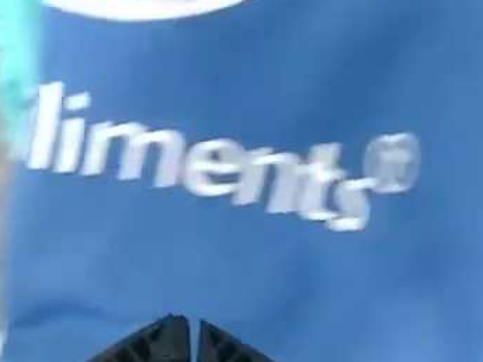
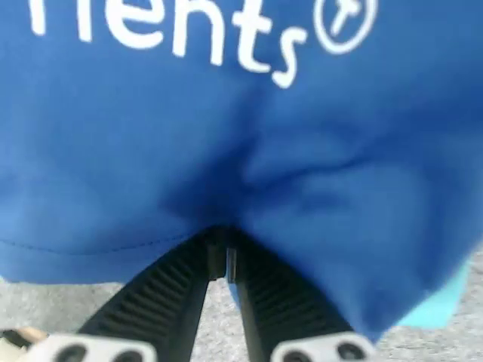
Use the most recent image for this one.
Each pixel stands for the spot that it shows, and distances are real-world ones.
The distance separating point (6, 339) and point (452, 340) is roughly 30.4 centimeters.
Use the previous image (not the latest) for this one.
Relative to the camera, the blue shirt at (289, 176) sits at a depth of 17.5 centimeters.
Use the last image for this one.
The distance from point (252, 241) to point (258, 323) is 3.8 centimeters.
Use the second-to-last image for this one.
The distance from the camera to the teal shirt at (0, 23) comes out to 16.1 centimeters.
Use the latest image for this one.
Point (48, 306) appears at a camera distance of 22.4 centimeters.
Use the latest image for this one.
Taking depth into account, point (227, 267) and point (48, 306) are 16.7 centimeters apart.
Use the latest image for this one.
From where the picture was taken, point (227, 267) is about 12.4 centimeters away.
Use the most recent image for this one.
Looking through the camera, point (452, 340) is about 19.9 centimeters away.
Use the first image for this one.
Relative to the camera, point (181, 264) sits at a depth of 17.5 centimeters.
